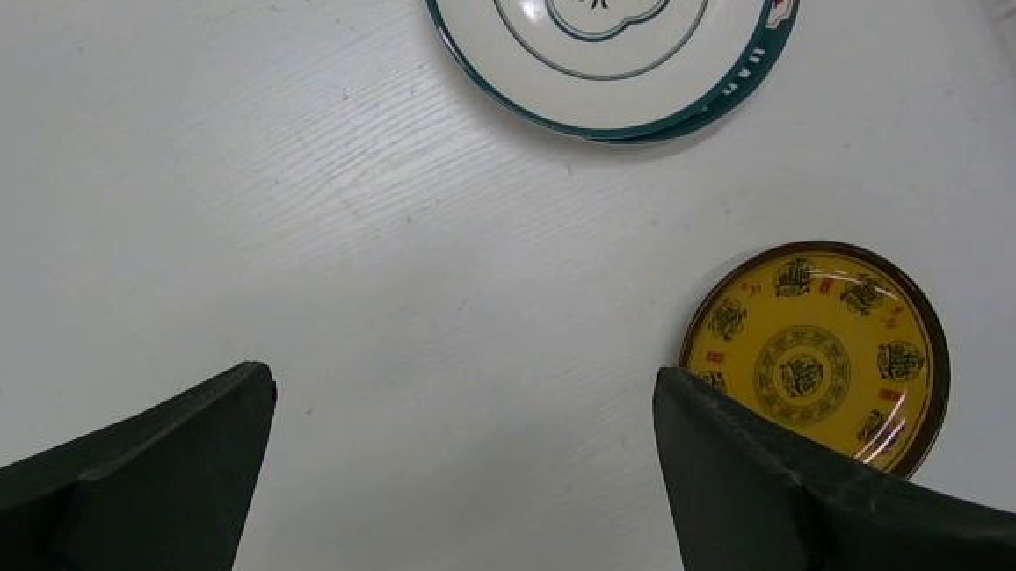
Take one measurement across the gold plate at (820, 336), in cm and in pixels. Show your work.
True span ≈ 14.2 cm
Edge pixels: (715, 287), (947, 394)
Span in the image = √((947 − 715)² + (394 − 287)²) = 255 px
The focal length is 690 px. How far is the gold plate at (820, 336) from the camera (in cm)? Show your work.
Distance from the camera = focal length × true span / span in the image = 690 × 14.2 / 255 = 38.4 cm
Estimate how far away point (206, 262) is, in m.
0.367
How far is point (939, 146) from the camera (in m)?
0.382
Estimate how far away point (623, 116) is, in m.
0.349
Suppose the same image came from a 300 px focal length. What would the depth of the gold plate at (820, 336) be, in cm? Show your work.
Distance from the camera = focal length × true span / span in the image = 300 × 14.2 / 255 = 16.7 cm
